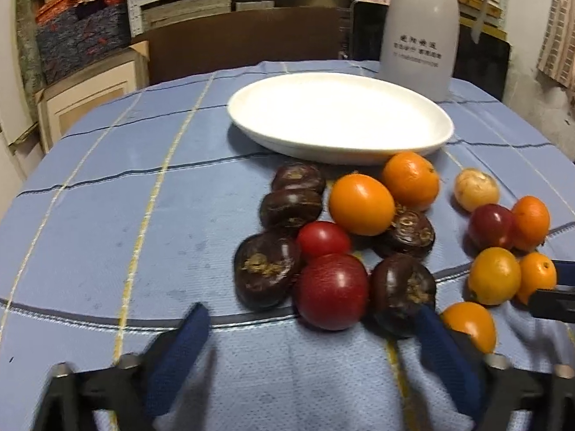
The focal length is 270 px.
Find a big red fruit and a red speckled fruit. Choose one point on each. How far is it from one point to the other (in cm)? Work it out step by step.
Big red fruit: at (490, 227), depth ≈ 15.7 cm
Red speckled fruit: at (332, 287), depth ≈ 12.1 cm
Offset across the image ≈ 11.7 cm
Depth offset = 15.7 − 12.1 = 3.6 cm
Total distance = √(offset across the image² + depth offset²) = √(11.7² + 3.6²) = 12.2 cm
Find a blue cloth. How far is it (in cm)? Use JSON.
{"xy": [288, 418], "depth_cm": 10.6}
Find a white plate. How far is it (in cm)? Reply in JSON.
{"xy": [317, 116], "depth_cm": 31.0}
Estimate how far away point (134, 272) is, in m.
0.158
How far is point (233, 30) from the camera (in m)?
0.838
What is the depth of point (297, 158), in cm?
22.6
